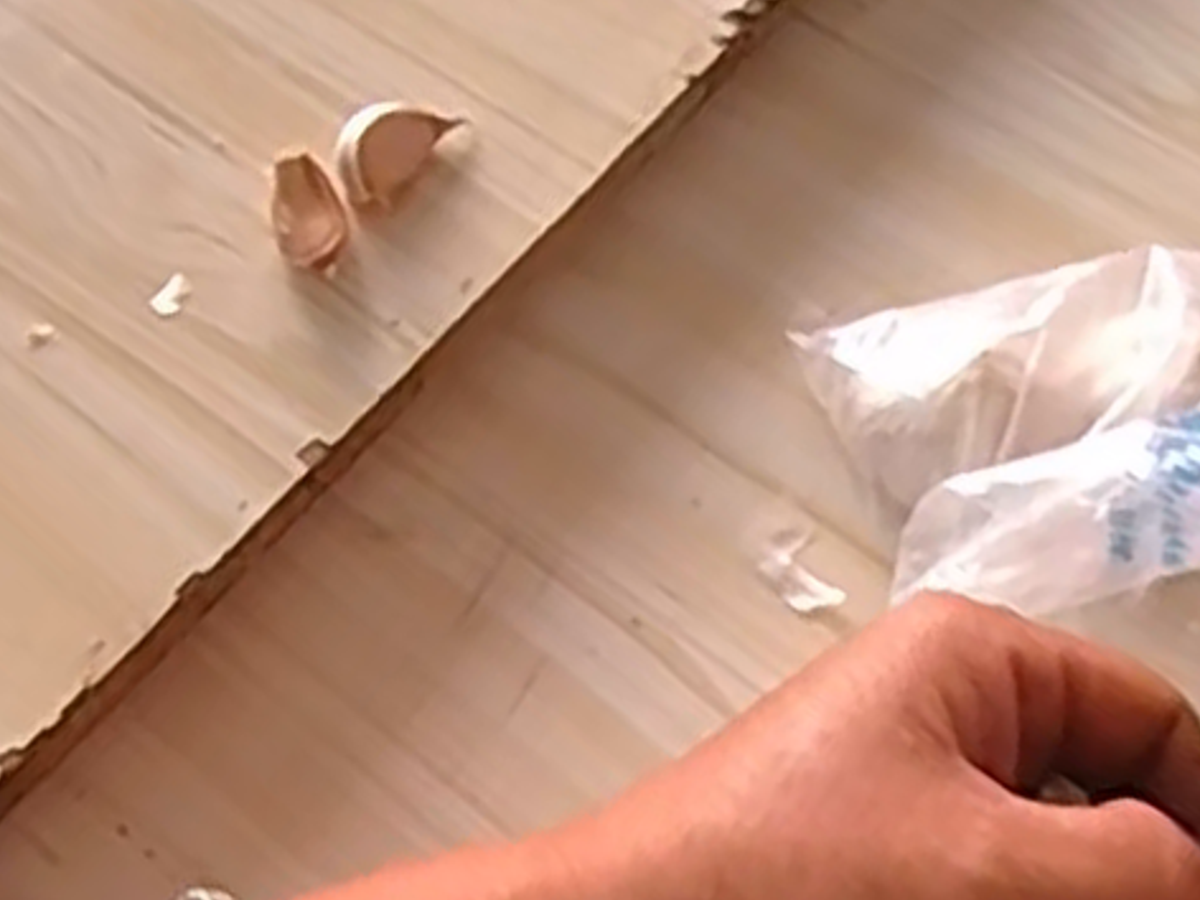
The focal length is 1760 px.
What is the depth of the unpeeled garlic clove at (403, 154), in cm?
43.7
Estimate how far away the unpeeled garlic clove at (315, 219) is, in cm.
42.3
